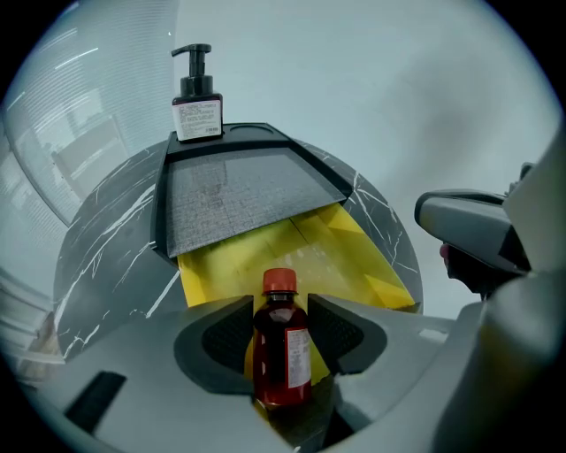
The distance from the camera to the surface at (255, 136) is 197 mm.
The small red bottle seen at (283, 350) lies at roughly 78 mm from the camera.
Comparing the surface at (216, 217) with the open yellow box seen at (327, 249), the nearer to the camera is the surface at (216, 217).
